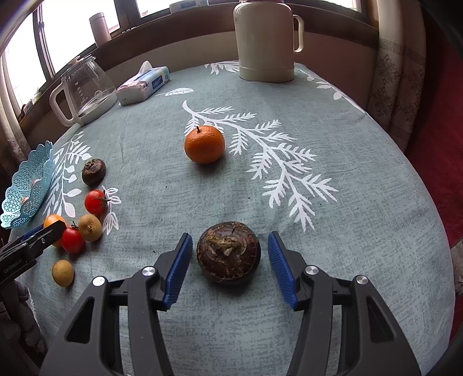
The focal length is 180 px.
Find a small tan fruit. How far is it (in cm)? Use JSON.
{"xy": [90, 230], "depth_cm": 12.7}
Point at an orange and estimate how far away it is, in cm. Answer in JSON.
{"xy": [205, 144], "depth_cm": 15.8}
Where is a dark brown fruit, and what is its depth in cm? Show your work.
Position in the image: (229, 248)
Edges: (196, 253), (260, 253)
Size in the image = 260 − 196 = 64 px
Actual size ≈ 3.9 cm
Depth = focal length × actual size / size in the image = 180 × 3.9 / 64 = 11.0 cm
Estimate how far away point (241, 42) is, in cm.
26.7
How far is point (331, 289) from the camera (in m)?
0.059
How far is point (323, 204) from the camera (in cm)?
13.1
